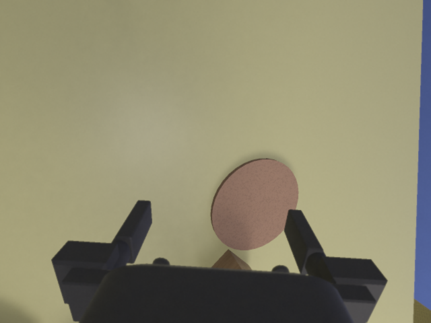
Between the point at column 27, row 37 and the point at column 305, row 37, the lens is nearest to the point at column 27, row 37.
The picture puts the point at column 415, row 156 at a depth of thirty centimetres.
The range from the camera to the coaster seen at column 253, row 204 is twenty-one centimetres.
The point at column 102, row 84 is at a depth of fourteen centimetres.
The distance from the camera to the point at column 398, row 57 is twenty-four centimetres.
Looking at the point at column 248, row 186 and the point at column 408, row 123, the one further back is the point at column 408, row 123.
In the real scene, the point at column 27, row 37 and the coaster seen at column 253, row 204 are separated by twenty centimetres, point to point.
